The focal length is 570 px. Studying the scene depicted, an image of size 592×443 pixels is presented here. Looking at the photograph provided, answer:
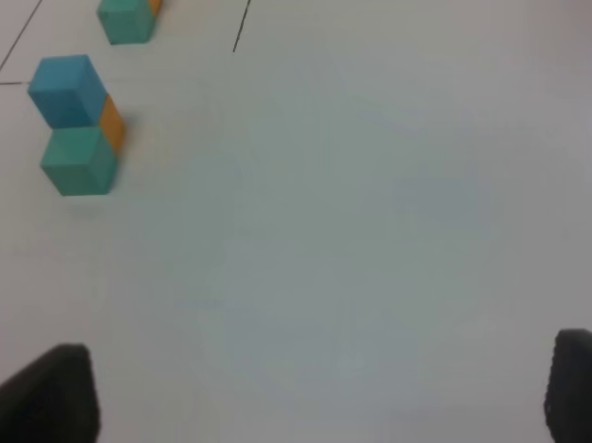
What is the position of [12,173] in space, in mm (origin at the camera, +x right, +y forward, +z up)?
(-252, 515, 43)

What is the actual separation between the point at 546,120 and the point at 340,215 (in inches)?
8.10

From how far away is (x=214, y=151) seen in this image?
1.672ft

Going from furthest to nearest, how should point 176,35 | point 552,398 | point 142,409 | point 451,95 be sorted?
point 176,35 → point 451,95 → point 142,409 → point 552,398

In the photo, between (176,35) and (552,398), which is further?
(176,35)

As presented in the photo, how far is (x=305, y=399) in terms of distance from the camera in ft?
1.165

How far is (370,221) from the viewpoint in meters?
0.444

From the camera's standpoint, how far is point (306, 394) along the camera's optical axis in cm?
35.7

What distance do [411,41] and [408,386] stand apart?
0.378 m

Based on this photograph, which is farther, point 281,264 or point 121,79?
point 121,79

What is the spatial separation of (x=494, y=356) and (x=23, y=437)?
325 millimetres

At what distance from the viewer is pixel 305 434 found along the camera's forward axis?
0.341 meters

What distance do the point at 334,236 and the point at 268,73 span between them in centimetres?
22.2

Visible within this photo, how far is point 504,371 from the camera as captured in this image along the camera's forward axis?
0.358 meters

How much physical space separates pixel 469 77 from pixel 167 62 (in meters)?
0.306

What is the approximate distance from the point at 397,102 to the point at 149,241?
0.259m

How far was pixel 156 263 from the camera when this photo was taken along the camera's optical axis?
1.421 feet

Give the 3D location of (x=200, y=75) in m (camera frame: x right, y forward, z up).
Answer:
(-0.097, 0.586, 0.148)

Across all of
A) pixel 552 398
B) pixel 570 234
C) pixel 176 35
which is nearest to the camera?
pixel 552 398

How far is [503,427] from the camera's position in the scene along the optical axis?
1.102 feet

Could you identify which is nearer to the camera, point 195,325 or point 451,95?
point 195,325

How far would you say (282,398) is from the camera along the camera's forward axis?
35.7cm

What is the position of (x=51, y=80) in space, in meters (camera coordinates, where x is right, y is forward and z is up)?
(-0.191, 0.454, 0.111)
